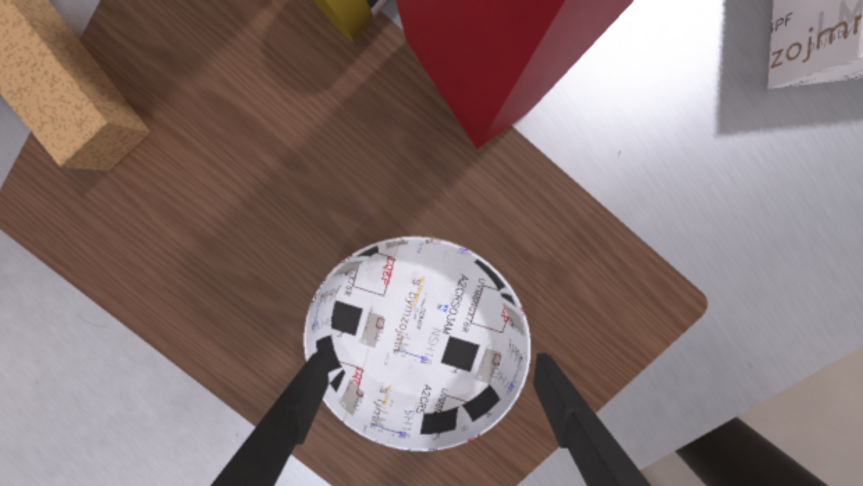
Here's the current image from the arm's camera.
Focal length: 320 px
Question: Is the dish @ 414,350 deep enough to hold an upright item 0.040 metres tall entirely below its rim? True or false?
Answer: false

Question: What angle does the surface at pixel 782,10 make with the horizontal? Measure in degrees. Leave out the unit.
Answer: 90

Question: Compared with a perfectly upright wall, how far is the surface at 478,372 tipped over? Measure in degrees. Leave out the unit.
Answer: 90

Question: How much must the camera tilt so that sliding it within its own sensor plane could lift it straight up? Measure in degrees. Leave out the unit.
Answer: 82

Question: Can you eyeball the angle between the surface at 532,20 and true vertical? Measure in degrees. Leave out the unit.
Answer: 0

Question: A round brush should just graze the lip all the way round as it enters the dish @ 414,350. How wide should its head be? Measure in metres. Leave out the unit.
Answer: 0.126

